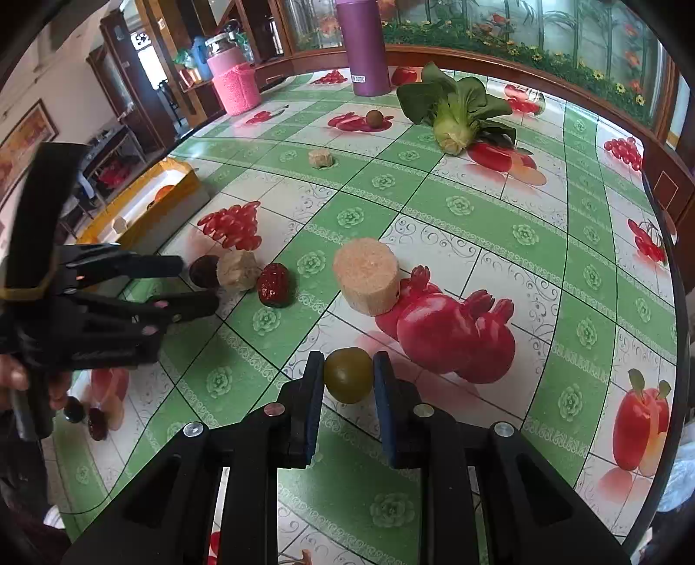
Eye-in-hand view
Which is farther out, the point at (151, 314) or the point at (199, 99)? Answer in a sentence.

Between the point at (151, 314) and the point at (199, 99), the object deeper in the scene is the point at (199, 99).

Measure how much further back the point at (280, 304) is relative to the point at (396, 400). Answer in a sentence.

Along the optical axis, the point at (280, 304) is offset behind the point at (396, 400) by 0.083 m.

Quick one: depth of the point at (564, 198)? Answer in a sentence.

Along the camera's viewing axis, the point at (564, 198) is 0.181 m out.

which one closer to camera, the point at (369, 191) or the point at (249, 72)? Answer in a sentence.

Looking at the point at (369, 191) and the point at (249, 72), the camera sits closer to the point at (369, 191).

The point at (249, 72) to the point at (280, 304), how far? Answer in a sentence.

The distance from the point at (249, 72) to the point at (280, 304) is 0.484 m.

